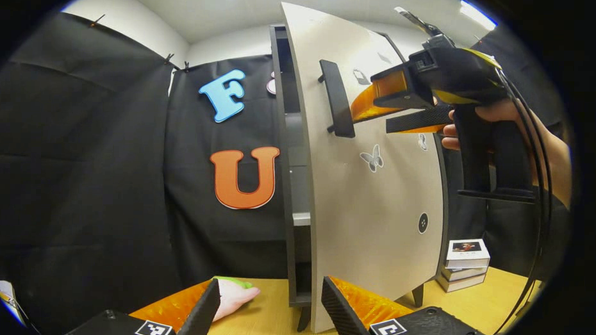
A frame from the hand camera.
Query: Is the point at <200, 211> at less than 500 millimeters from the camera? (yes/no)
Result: No.
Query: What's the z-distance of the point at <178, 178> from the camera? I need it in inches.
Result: Approximately 34.0 inches.
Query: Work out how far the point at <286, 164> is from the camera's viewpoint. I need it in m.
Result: Approximately 0.420 meters.
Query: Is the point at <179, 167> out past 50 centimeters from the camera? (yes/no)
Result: Yes.
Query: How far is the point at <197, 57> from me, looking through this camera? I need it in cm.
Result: Approximately 163.5 centimeters.
